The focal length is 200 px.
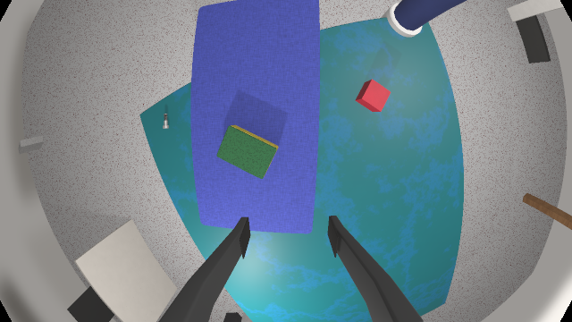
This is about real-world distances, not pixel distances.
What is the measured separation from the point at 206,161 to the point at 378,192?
15.94 inches

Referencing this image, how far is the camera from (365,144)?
0.400 m

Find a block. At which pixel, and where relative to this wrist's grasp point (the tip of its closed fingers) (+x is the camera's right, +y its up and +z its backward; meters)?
[373,96], offset (0.161, 0.176, -0.178)

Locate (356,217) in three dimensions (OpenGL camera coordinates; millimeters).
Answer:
(167, -135, -438)

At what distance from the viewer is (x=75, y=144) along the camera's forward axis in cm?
111.7

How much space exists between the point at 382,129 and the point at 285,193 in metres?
0.256

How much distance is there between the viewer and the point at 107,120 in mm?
1044

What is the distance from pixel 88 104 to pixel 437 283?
250.0 centimetres

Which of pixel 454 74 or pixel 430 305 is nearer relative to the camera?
pixel 430 305

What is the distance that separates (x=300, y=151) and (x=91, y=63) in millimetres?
1951

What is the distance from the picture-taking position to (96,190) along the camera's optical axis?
119.5 cm

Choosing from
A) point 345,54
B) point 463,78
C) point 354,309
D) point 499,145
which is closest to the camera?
point 345,54

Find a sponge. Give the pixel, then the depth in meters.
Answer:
(247, 151), 0.378 meters

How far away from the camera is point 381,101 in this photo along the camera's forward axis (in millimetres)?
335

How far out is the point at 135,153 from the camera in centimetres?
108.3

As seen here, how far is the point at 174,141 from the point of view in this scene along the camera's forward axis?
42.3 cm

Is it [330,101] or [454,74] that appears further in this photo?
[454,74]

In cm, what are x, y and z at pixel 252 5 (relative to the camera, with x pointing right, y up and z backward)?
(-7.5, 34.8, -34.4)

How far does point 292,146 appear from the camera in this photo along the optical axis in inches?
16.12

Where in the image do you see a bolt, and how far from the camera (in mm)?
[165, 122], 402 mm
